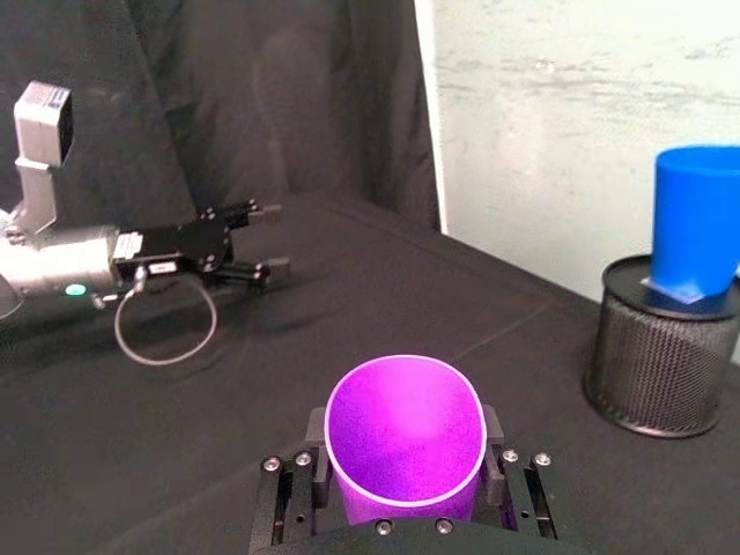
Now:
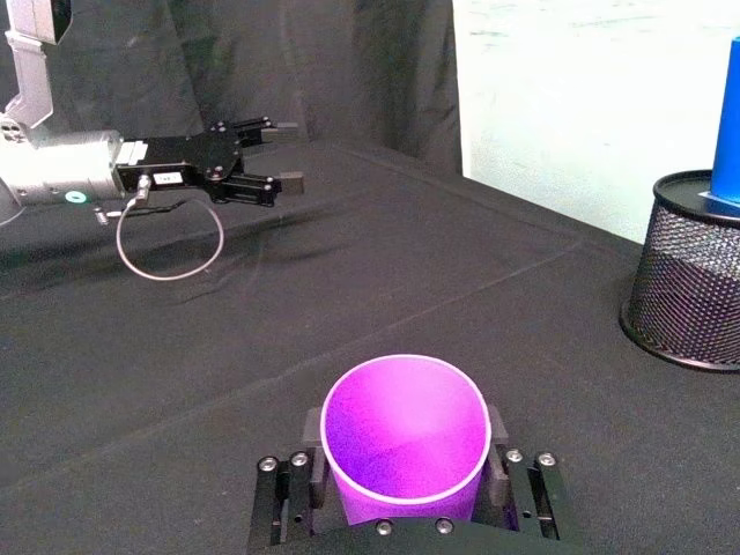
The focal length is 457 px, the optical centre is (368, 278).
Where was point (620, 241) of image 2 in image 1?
[584, 302]
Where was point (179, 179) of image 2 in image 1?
[173, 268]
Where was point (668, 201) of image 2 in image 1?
[615, 293]
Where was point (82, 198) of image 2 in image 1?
[82, 290]
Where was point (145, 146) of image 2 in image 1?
[140, 238]
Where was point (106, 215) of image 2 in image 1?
[103, 300]
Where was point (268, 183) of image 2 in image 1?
[257, 270]
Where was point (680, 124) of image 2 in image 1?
[635, 176]
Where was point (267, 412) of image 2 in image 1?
hidden
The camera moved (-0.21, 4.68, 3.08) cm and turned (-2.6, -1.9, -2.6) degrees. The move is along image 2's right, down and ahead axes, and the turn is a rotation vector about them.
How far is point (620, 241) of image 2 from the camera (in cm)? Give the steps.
In image 1: (584, 302)
Lens distortion: small
Corrected for the turn = (584, 302) rotated by (2.6, 1.9, 2.6) degrees = (602, 292)
Disparity in y = 292 - 241 = 51 px
Pixels from centre = 292 - 278 = 14 px
Depth = (focal length × move down - pixels from centre × move ahead) / disparity = (457 × 4.68 - 14 × 3.08) / 51 = (2138.76 - 43.12) / 51 = 2095.64 / 51 = 41.1 cm
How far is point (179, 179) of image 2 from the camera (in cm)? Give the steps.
In image 1: (173, 268)
Lens distortion: small
Corrected for the turn = (173, 268) rotated by (2.6, 1.9, 2.6) degrees = (191, 239)
Disparity in y = 239 - 179 = 60 px
Pixels from centre = 239 - 278 = -39 px
Depth = (focal length × move down - pixels from centre × move ahead) / disparity = (457 × 4.68 - (-39) × 3.08) / 60 = (2138.76 - (-120.12)) / 60 = 2258.88 / 60 = 37.6 cm
